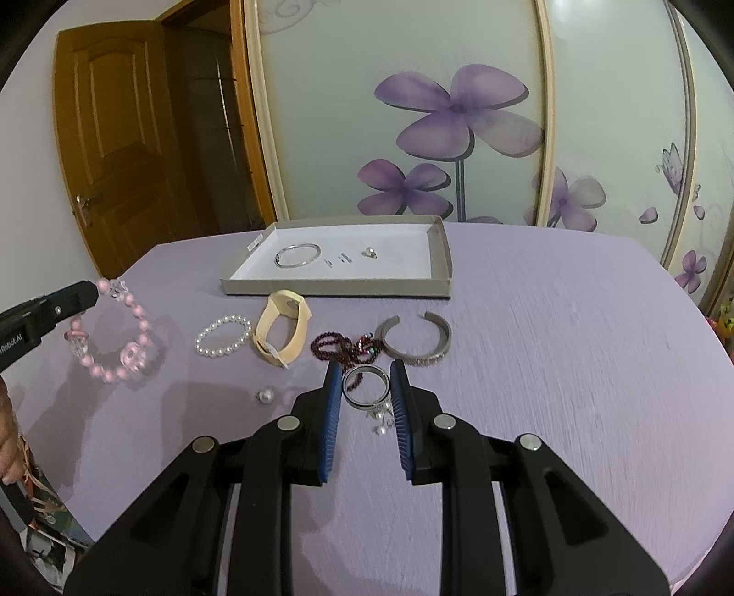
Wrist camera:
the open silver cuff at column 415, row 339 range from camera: 27 centimetres
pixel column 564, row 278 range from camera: 32 centimetres
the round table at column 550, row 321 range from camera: 27 centimetres
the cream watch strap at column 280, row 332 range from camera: 29 centimetres
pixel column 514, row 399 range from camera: 20 centimetres
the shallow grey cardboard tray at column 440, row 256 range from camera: 38 centimetres
